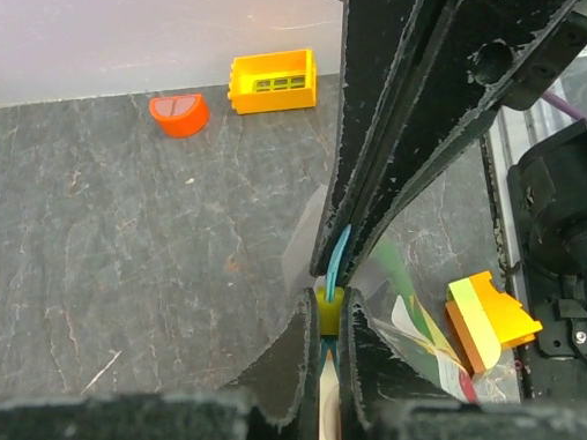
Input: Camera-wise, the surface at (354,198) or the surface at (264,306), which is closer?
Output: The surface at (354,198)
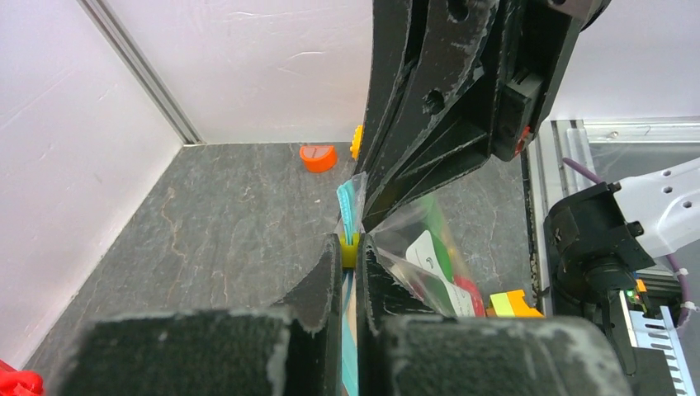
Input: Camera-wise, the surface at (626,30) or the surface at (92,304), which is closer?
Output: The surface at (626,30)
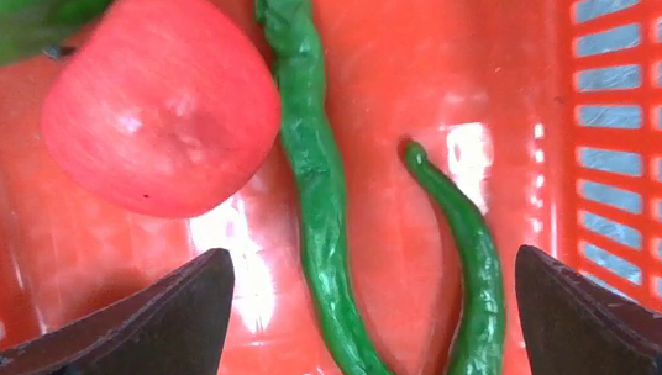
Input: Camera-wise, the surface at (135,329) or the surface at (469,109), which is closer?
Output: The surface at (135,329)
